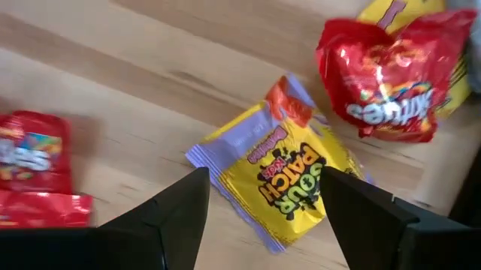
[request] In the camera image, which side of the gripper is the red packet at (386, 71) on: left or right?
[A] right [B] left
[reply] A
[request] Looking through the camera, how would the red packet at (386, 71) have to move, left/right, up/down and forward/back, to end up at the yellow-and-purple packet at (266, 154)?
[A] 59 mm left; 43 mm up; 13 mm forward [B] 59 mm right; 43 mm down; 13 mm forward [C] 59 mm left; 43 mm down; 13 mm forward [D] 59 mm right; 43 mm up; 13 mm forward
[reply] C
